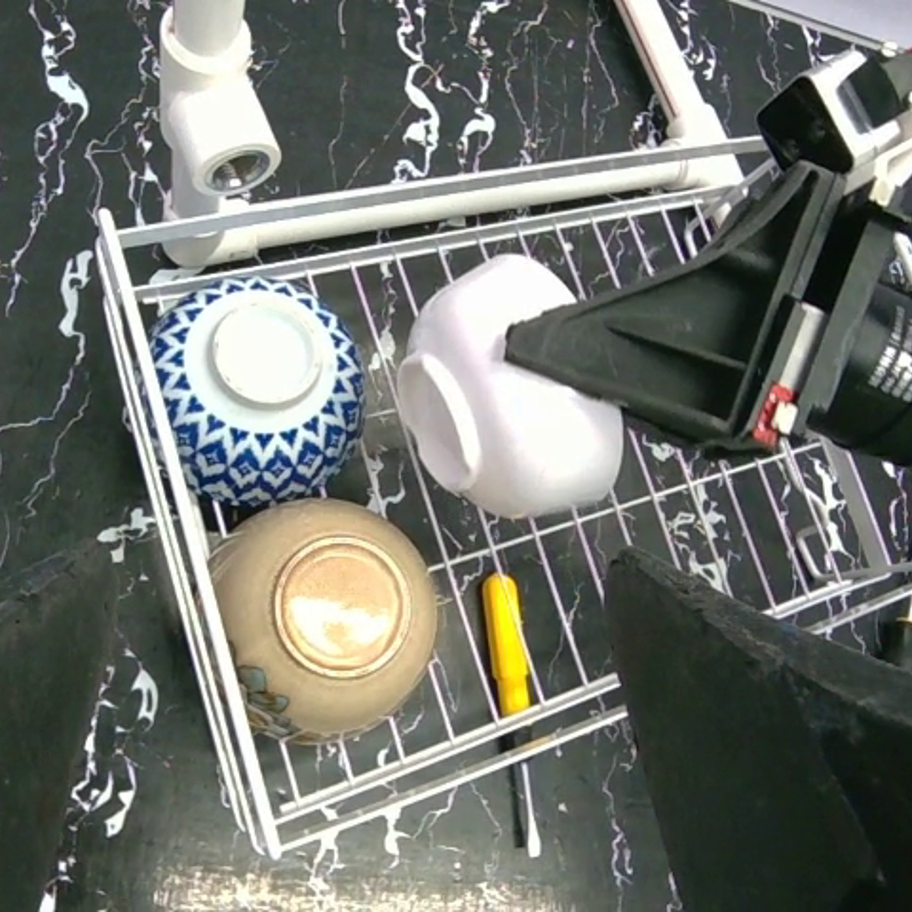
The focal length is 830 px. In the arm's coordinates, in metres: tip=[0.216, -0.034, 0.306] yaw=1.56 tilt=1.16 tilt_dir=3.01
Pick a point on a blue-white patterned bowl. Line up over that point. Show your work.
Blue-white patterned bowl: at (253, 352)
Where the gripper would land: (230, 632)
Offset right in the picture ~ 0.003 m
Offset up in the picture ~ 0.118 m
Picture right, in the arm's axes = (cos(yaw), sin(yaw)) = (cos(1.56), sin(1.56)) = (0.011, 1.000)
Picture up, in the arm's axes = (-sin(yaw), cos(yaw)) = (-1.000, 0.011)
Move = offset right * picture right + offset up * picture up = 0.003 * (0.011, 1.000) + 0.118 * (-1.000, 0.011) = (-0.118, 0.004) m
New position = tip + move = (0.216, -0.034) + (-0.118, 0.004) = (0.098, -0.030) m
Distance to move = sqrt((-0.118)**2 + 0.004**2) = 0.118 m
Lined up before the move (within 0.02 m)? 0.118 >= 0.02, so no
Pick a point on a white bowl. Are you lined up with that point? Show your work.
White bowl: at (517, 437)
Where the gripper would land: (230, 632)
Offset right in the picture ~ 0.090 m
Offset up in the picture ~ 0.066 m
Picture right, in the arm's axes = (cos(yaw), sin(yaw)) = (cos(1.56), sin(1.56)) = (0.011, 1.000)
Picture up, in the arm's axes = (-sin(yaw), cos(yaw)) = (-1.000, 0.011)
Move = offset right * picture right + offset up * picture up = 0.090 * (0.011, 1.000) + 0.066 * (-1.000, 0.011) = (-0.065, 0.091) m
New position = tip + move = (0.216, -0.034) + (-0.065, 0.091) = (0.151, 0.057) m
Distance to move = sqrt((-0.065)**2 + 0.091**2) = 0.112 m
Lined up (within 0.02 m)? 0.112 >= 0.02, so no
